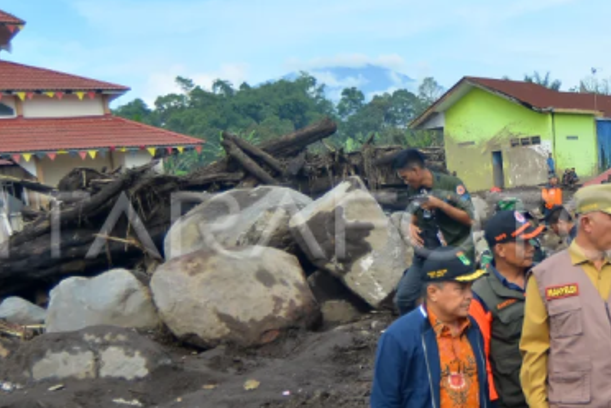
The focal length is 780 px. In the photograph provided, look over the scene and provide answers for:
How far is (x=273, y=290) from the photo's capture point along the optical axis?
28.9 feet

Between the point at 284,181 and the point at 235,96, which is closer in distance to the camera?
the point at 284,181

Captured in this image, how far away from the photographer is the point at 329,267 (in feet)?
31.2

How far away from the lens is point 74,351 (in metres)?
7.76

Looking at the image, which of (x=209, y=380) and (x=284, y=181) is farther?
(x=284, y=181)

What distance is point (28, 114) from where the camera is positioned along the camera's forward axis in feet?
76.0

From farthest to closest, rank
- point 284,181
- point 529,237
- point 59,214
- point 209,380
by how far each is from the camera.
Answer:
point 284,181, point 59,214, point 209,380, point 529,237

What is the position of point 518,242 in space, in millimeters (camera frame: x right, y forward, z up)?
(1109, 4185, -206)

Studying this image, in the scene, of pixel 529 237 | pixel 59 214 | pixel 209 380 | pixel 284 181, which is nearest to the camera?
pixel 529 237

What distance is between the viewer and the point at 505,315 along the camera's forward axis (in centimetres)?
420

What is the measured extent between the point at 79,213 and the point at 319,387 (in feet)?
19.9

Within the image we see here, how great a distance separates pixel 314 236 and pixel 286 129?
40582 mm

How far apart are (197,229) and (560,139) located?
67.1 ft

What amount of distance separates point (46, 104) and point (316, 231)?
54.1 ft

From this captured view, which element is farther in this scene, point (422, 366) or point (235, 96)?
point (235, 96)

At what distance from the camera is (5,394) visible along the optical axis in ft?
23.6

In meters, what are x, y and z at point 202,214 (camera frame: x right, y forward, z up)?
(-1.45, 10.87, -0.15)

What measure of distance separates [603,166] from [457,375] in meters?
27.2

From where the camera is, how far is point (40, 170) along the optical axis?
2257 cm

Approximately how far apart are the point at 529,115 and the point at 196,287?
72.0 ft

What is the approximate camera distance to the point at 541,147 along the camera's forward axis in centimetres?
2772

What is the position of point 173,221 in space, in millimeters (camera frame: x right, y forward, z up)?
(-2078, 12072, -274)

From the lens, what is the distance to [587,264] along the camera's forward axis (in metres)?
3.76
